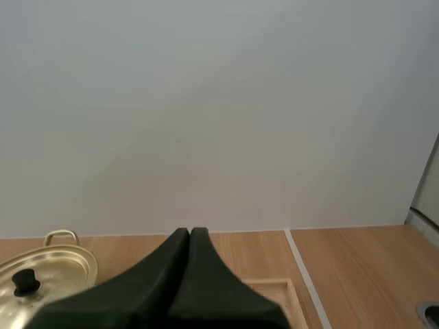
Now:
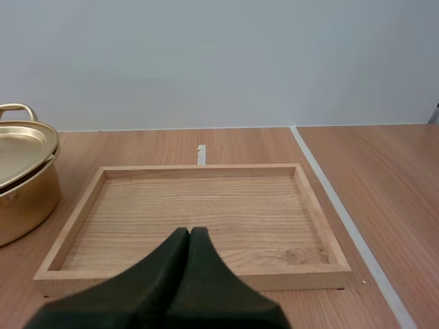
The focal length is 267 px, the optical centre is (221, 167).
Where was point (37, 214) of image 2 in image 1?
out of view
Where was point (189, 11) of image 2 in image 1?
[200, 151]
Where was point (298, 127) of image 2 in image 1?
[291, 230]
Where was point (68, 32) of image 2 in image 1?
[105, 166]
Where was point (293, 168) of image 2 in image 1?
[286, 283]
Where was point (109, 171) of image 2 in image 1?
hidden
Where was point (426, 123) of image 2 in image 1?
[402, 223]
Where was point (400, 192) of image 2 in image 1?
[377, 305]
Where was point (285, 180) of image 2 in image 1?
[279, 293]
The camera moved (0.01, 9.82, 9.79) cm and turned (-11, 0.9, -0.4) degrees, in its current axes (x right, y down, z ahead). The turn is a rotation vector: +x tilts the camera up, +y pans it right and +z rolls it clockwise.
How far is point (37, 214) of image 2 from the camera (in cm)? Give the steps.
Match in image 1: out of view, so can't triangulate
Depth by eye: about 28.0 cm
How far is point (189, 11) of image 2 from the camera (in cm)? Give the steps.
Match in image 1: (200, 151)
Lens distortion: small
Without the rotation = (200, 151) rotated by (11, -0.9, 0.4) degrees = (195, 98)
Parallax in y = 98 - 11 = 87 px
Pixels from centre = 98 - 167 = -69 px
Depth = (focal length * move down - pixels from centre * move ahead) / parallax = (267 * 9.82 - (-69) * 9.79) / 87 = (2621.94 - (-675.51)) / 87 = 3297.45 / 87 = 37.9 cm
